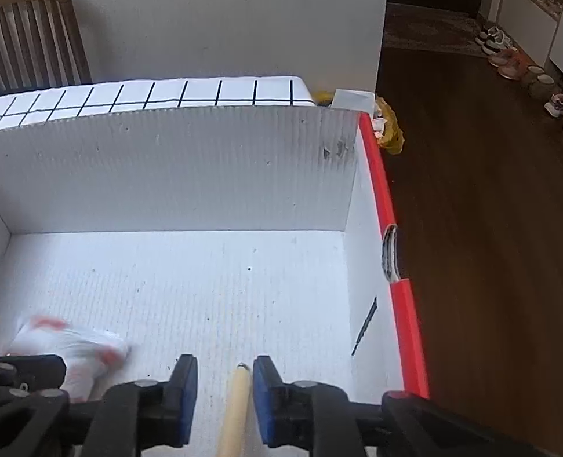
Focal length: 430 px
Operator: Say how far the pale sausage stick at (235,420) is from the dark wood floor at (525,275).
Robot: 125.6 centimeters.
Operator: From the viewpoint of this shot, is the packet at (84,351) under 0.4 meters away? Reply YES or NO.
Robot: YES.
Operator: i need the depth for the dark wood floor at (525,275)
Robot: 117.1 centimeters.
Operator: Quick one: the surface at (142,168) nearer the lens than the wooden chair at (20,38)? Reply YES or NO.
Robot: YES.
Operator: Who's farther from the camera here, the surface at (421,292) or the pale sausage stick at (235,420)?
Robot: The surface at (421,292).
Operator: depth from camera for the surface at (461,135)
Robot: 159.0 centimeters.
